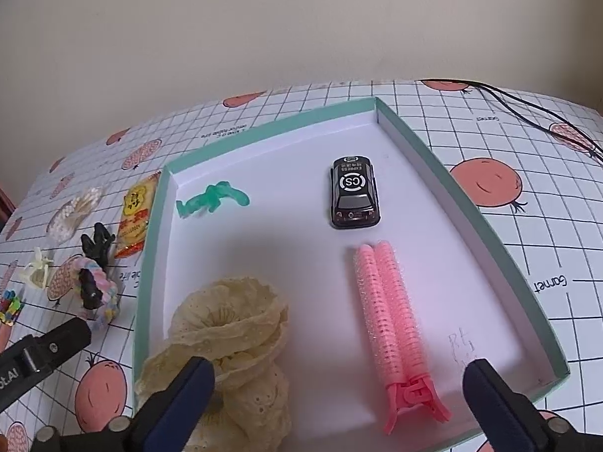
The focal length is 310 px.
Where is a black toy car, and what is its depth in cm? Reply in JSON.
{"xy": [353, 192], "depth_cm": 19.6}
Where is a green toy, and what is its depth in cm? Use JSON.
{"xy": [210, 199], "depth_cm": 24.3}
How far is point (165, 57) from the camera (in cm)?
37.4
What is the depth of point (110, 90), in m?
0.414
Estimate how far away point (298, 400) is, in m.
0.157
